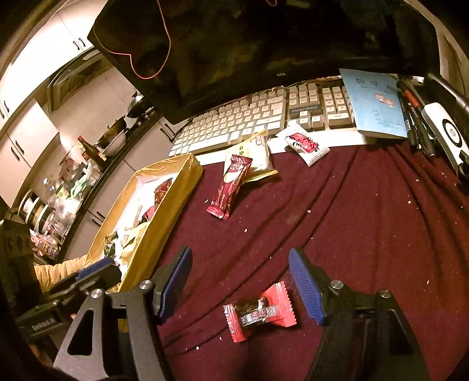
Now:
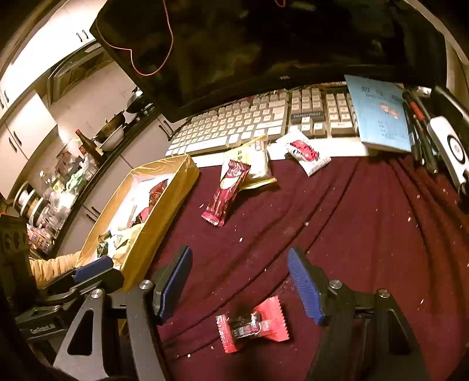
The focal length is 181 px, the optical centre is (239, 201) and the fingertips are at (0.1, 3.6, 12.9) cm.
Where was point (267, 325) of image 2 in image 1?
[274, 310]
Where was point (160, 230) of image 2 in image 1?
[166, 226]
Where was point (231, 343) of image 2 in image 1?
[239, 331]
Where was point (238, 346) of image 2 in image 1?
[246, 334]
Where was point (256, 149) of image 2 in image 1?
[257, 144]
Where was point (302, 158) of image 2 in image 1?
[301, 150]
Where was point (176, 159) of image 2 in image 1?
[179, 158]
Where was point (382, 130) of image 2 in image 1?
[378, 118]
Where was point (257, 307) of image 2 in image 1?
[263, 293]
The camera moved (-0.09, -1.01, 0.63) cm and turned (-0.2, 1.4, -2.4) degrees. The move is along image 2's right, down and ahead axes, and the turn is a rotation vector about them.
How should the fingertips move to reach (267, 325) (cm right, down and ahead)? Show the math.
Match in image 1: (274, 310)
Lens distortion: too large to triangulate
Estimated depth ≈ 11.0 cm
Right of the camera ≈ 2.1 cm
Down from the camera ≈ 9.2 cm
Offset = (right, down, depth) - fingertips = (2.1, 9.2, 11.0) - (0.1, 3.6, 12.9) = (2.0, 5.6, -1.9) cm
Would the fingertips close on that exact spot? no
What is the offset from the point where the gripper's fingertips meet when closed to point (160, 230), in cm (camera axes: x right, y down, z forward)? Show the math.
Match in image 1: (166, 226)
Lens distortion: small
Corrected for the turn = (166, 226) rotated by (0.2, -1.4, 2.4) degrees = (160, 222)
Disparity in y = 222 - 230 = -8 px, too small to triangulate
Estimated depth ≈ 24.0 cm
Right of the camera ≈ -11.2 cm
Down from the camera ≈ 4.1 cm
Offset = (right, down, depth) - fingertips = (-11.2, 4.1, 24.0) - (0.1, 3.6, 12.9) = (-11.3, 0.5, 11.1) cm
Would the fingertips close on that exact spot? no
